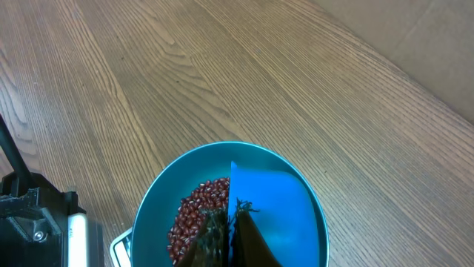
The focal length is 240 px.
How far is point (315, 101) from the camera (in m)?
0.358
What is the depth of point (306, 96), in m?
0.364
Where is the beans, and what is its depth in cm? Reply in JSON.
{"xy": [194, 216], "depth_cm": 25.6}
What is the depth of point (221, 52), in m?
0.419
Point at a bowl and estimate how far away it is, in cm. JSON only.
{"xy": [152, 216], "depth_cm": 23.1}
